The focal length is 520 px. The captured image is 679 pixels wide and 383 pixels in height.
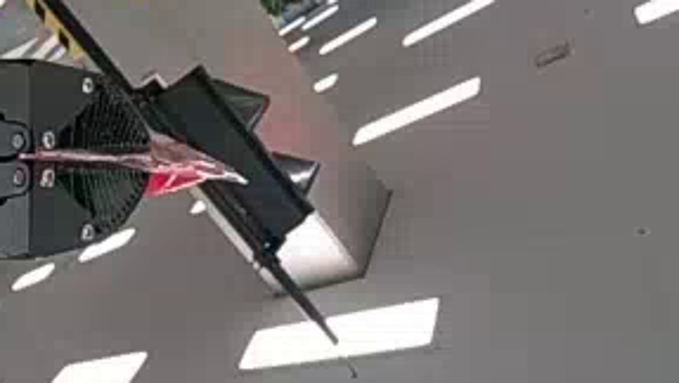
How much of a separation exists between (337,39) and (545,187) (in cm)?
727.0

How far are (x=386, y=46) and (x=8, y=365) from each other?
19.635ft

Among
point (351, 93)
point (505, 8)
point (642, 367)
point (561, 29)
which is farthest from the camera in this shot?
point (351, 93)

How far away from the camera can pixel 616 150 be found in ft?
8.62

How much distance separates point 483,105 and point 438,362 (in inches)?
88.05

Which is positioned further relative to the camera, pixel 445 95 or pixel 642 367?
pixel 445 95

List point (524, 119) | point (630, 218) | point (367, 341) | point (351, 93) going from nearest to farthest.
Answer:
1. point (630, 218)
2. point (367, 341)
3. point (524, 119)
4. point (351, 93)

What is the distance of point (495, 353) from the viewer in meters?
2.09

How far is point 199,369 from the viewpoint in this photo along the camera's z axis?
3268 mm

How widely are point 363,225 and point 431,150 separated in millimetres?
924

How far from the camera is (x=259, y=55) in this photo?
2884 mm

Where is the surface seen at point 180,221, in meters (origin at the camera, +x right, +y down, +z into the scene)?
(-1.920, 0.355, 6.145)

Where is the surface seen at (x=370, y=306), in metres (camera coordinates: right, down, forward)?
(0.157, 0.598, 2.749)

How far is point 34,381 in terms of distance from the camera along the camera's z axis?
4808mm

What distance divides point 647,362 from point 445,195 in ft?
5.19

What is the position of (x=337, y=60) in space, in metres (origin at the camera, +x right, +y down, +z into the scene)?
(-0.042, -2.073, 7.980)

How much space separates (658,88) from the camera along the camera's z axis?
282.3 centimetres

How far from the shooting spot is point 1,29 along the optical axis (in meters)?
4.63

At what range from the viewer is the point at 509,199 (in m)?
2.80

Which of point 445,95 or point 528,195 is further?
point 445,95

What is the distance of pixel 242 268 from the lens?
13.456 ft

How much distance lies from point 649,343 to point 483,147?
5.841 feet

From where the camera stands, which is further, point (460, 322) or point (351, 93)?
point (351, 93)
